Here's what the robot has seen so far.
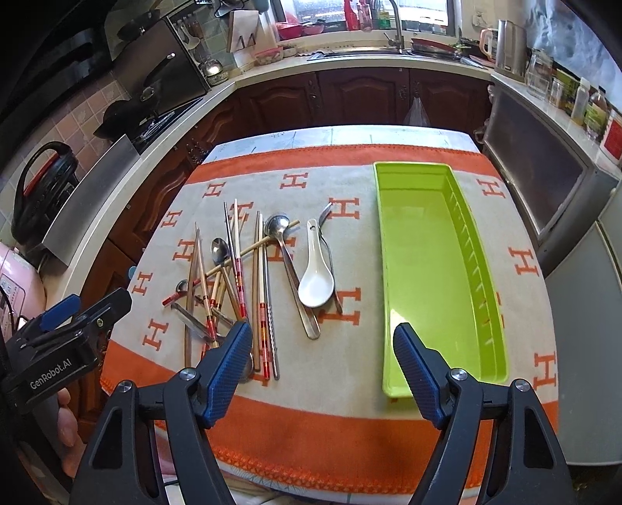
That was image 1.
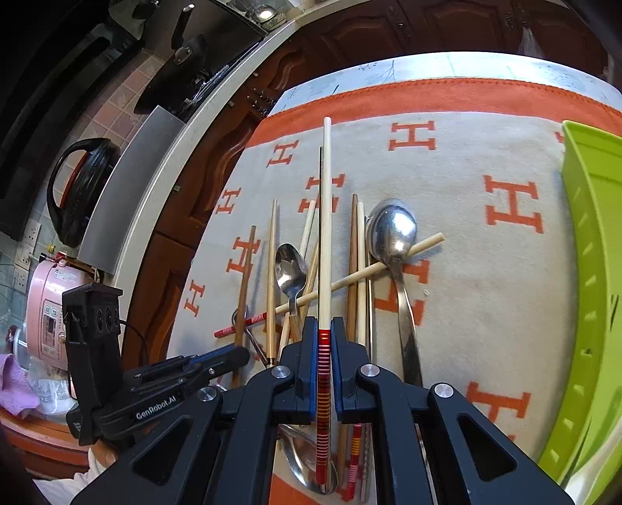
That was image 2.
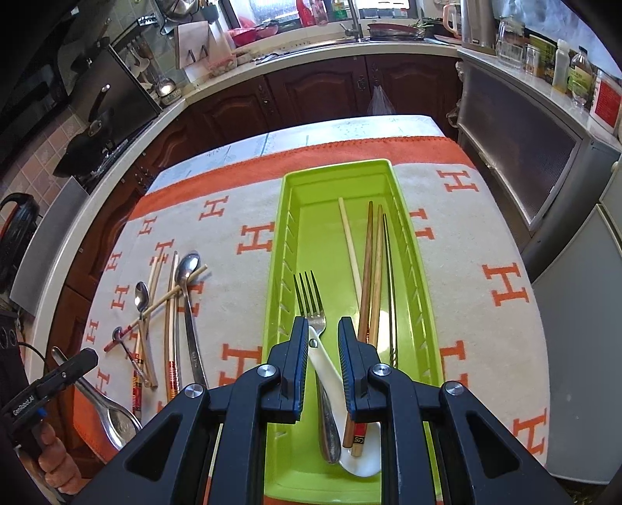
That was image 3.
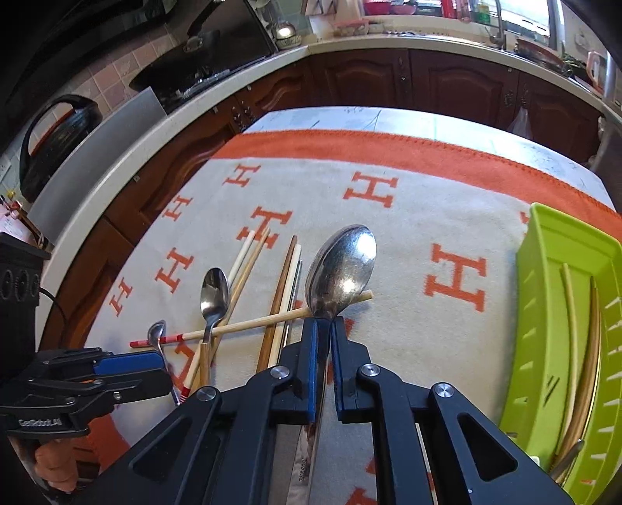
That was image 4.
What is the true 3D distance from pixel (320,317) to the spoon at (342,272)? Estimated: 0.028m.
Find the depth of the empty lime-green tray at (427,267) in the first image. Maybe 0.264m.
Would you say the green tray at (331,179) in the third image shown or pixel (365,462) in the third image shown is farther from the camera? The green tray at (331,179) in the third image shown is further.
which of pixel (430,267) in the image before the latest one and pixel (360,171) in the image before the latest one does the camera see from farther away My answer is pixel (360,171) in the image before the latest one.
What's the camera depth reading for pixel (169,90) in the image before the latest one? 0.689m, roughly.
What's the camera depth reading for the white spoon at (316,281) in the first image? Roughly 0.274m from the viewpoint.
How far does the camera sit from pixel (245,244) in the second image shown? I'd estimate 0.264m.
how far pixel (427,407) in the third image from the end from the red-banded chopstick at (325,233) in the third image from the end About 0.096m, straight-line.
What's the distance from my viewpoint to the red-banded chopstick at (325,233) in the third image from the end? The camera is 0.127m from the red-banded chopstick at (325,233) in the third image from the end.
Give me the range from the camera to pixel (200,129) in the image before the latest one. Maybe 0.797m.
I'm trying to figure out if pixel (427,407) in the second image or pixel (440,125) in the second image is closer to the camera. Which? Pixel (427,407) in the second image, by the look of it.
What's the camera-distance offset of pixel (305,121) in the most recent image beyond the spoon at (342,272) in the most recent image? by 0.209m
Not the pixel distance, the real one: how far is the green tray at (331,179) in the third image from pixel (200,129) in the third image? Estimated: 0.903m.
